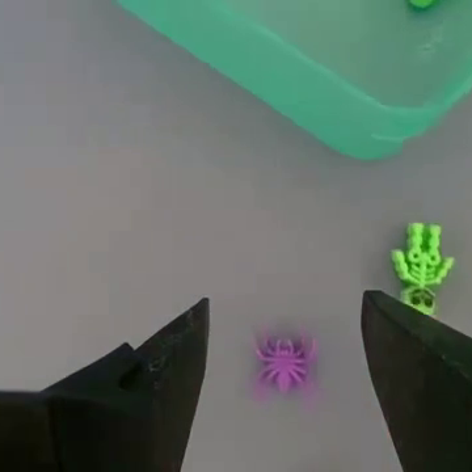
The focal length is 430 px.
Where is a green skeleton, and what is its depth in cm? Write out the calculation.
Position in the image: (421, 260)
Edge pixels: (390, 253), (447, 275)
Span in pixels = √((447 − 390)² + (275 − 253)²) = 61 px
Real span ≈ 2.1 cm
Distance from the camera = focal length × real span / span in pixels = 430 × 2.1 / 61 = 14.8 cm
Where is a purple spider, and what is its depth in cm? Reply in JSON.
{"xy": [285, 361], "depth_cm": 16.6}
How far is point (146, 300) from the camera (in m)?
0.178
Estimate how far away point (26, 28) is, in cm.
20.5
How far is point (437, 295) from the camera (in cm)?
16.2
